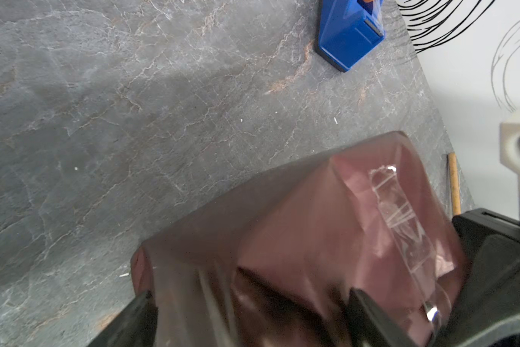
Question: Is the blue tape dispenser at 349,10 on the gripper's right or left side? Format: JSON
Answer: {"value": "right"}

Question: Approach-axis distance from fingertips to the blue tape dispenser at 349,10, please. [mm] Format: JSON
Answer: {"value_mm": 285}

